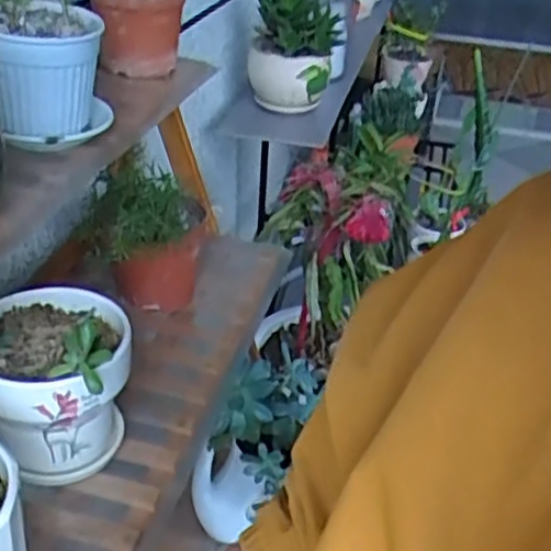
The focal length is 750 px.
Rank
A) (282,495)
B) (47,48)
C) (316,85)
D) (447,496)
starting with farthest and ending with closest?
(316,85)
(47,48)
(282,495)
(447,496)

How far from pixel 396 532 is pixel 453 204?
5.090 feet

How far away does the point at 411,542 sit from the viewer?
0.803ft

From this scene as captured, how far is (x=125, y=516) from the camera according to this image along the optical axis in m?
0.602

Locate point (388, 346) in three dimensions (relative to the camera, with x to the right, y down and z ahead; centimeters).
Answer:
(4.4, 2.8, 29.2)

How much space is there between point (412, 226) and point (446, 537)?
5.155 ft

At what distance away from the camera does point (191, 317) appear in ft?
2.741

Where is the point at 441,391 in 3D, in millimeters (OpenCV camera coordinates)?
(54, 38, 244)

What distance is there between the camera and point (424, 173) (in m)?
2.163

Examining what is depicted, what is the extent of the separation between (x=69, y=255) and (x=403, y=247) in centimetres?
110.0

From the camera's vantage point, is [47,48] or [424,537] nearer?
[424,537]

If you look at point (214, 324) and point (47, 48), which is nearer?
point (47, 48)

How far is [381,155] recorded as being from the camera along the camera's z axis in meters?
1.304

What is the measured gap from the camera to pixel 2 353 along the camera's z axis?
559mm

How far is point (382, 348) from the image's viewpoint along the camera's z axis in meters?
0.293

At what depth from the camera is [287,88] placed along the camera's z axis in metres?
1.276

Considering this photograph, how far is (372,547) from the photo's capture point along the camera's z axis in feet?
0.836

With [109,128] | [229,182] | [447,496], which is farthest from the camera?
[229,182]

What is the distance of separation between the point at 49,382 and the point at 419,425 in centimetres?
36.3

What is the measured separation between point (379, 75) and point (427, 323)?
6.371 feet

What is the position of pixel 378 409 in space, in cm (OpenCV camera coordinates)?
(4.0, 5.2, 29.0)

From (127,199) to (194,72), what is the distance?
0.200 m

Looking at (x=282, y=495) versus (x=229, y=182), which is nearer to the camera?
(x=282, y=495)
